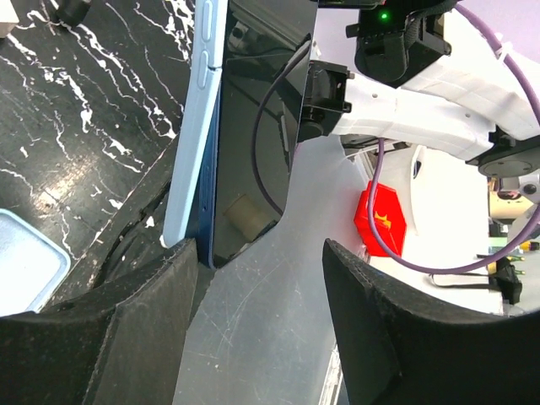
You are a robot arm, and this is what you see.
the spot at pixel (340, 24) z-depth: 62.2 cm
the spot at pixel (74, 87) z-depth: 29.4 cm
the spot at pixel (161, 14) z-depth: 37.4 cm
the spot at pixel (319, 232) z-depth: 65.1 cm
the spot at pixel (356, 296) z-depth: 9.4 cm
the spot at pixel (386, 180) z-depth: 107.5 cm
